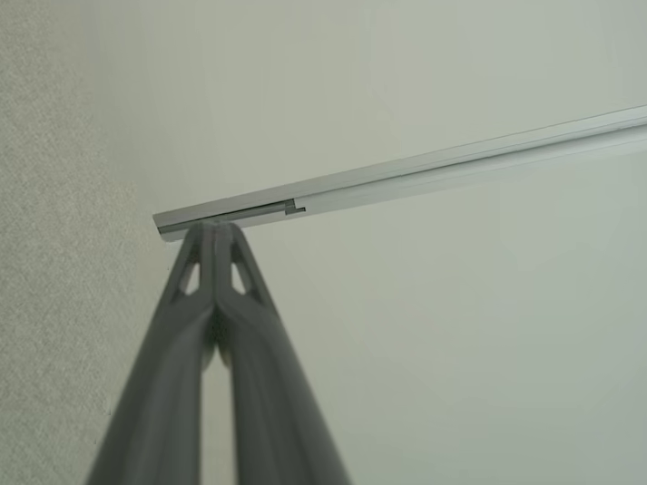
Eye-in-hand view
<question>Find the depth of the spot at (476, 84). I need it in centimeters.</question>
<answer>68.7 centimeters, roughly.</answer>
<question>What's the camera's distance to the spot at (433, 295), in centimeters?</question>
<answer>Roughly 88.5 centimeters.</answer>
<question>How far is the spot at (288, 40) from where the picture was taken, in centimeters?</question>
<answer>It's about 62.1 centimeters away.</answer>
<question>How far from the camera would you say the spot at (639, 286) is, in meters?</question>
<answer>I'd say 0.867 meters.</answer>
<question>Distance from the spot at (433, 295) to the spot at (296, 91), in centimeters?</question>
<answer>Best guess: 45.8 centimeters.</answer>
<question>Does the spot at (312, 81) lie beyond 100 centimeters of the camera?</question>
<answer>no</answer>
